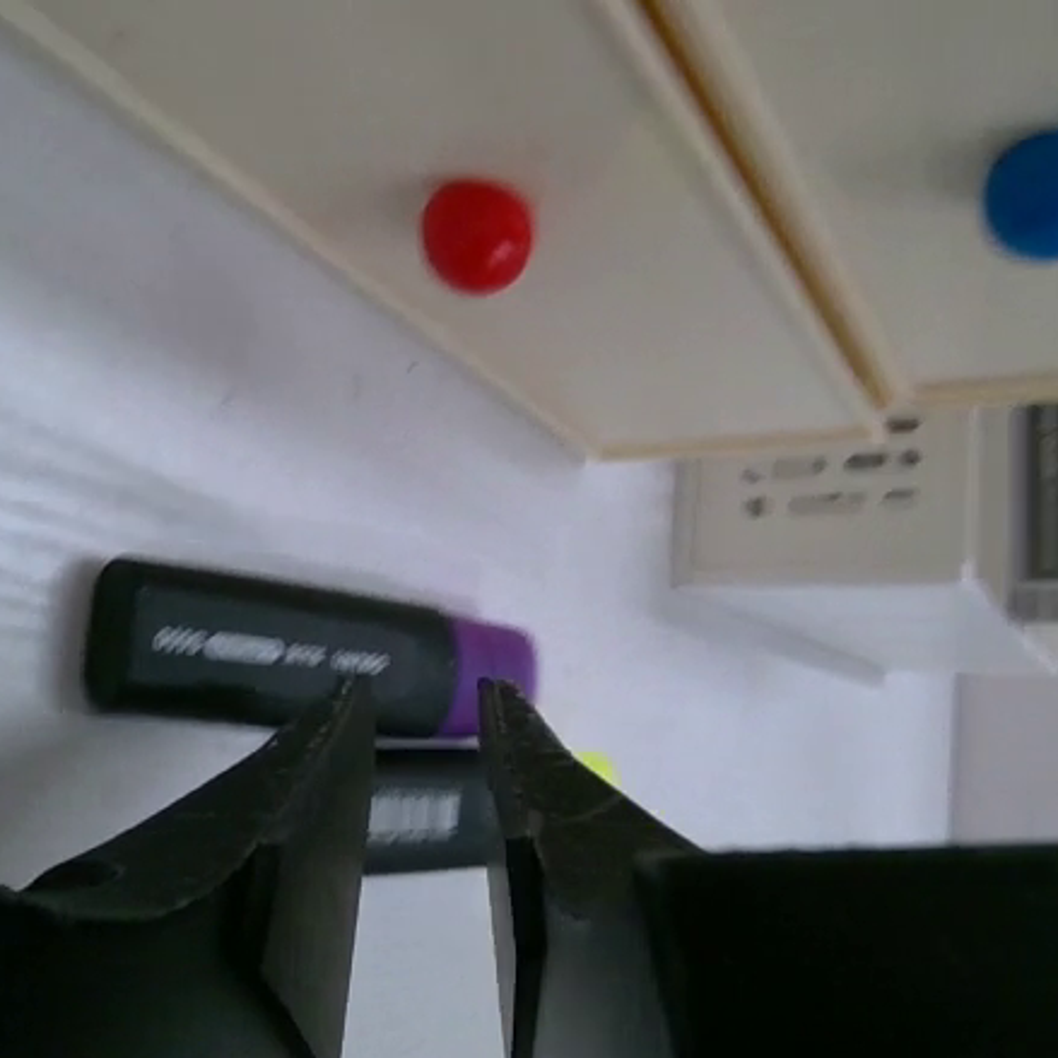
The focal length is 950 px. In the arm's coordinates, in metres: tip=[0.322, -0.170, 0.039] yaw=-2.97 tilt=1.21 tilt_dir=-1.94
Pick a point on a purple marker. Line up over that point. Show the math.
Purple marker: pixel (203, 644)
Spot straight below the gripper: (262, 687)
Offset right in the image: about -0.022 m
Offset up in the image: about 0.008 m
Image right, in the arm's axes = (cos(yaw), sin(yaw)) = (cos(-2.97), sin(-2.97)) = (-0.985, -0.171)
Image up, in the arm's axes = (-sin(yaw), cos(yaw)) = (0.171, -0.985)
Move = offset right * image right + offset up * image up = -0.022 * (-0.985, -0.171) + 0.008 * (0.171, -0.985) = (0.023, -0.004) m
Goal = tip + move = (0.322, -0.170) + (0.023, -0.004) = (0.345, -0.174) m
Distance to move = sqrt(0.023^2 + (-0.004)^2) = 0.023 m
Lined up to begin with (within 0.02 m)? 0.023 >= 0.02, so no
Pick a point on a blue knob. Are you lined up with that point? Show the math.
Blue knob: pixel (1056, 191)
Spot straight below the gripper: (262, 687)
Offset right in the image: about 0.043 m
Offset up in the image: about 0.073 m
Image right, in the arm's axes = (cos(yaw), sin(yaw)) = (cos(-2.97), sin(-2.97)) = (-0.985, -0.171)
Image up, in the arm's axes = (-sin(yaw), cos(yaw)) = (0.171, -0.985)
Move = offset right * image right + offset up * image up = 0.043 * (-0.985, -0.171) + 0.073 * (0.171, -0.985) = (-0.030, -0.079) m
Goal = tip + move = (0.322, -0.170) + (-0.030, -0.079) = (0.292, -0.249) m
Distance to move = sqrt((-0.030)^2 + (-0.079)^2) = 0.085 m
Lined up (within 0.02 m)? 0.085 >= 0.02, so no
